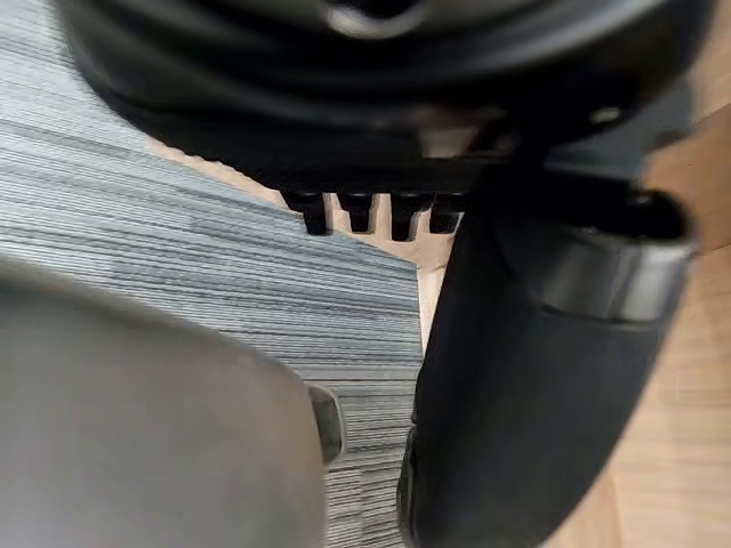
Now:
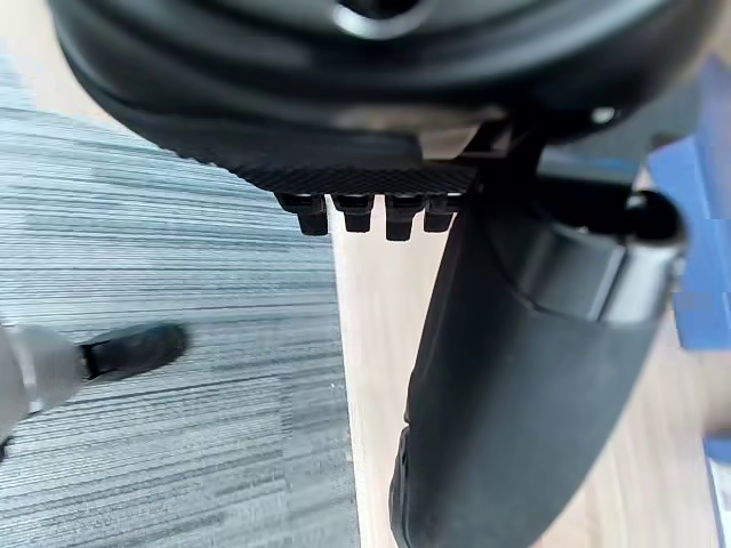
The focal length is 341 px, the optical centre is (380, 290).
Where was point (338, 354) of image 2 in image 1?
hidden
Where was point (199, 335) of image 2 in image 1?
hidden
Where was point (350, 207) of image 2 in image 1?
on the gripper
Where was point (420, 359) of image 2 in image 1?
on the gripper
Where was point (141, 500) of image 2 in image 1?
out of view
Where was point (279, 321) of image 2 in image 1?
[364, 399]
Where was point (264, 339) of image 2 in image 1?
[348, 421]
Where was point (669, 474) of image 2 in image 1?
out of view
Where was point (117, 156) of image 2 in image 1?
[217, 207]
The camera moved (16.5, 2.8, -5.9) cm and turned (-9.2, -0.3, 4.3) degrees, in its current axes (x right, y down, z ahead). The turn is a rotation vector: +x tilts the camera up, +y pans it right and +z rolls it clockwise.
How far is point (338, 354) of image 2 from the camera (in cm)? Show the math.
Match in image 1: hidden, so can't triangulate
Depth ~ 63.2 cm
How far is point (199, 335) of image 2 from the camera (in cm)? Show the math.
Match in image 1: hidden, so can't triangulate
Depth ~ 53.7 cm
